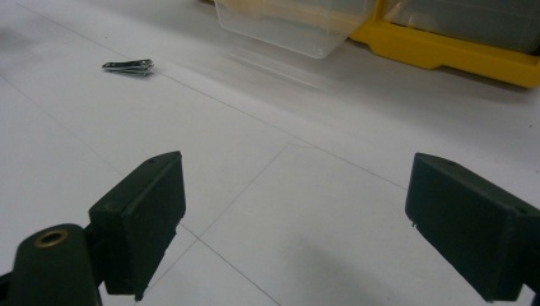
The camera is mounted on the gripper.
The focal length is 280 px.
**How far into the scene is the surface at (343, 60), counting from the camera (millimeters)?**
Looks like 255 mm.

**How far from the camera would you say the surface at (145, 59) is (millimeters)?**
The depth is 258 mm.

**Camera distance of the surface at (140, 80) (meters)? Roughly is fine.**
The camera is 0.26 m from the surface at (140, 80).

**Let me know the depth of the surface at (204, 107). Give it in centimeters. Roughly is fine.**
Depth: 22 cm.

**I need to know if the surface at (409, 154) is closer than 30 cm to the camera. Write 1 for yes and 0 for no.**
1

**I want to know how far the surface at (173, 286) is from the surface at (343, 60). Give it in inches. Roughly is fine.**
roughly 9 in

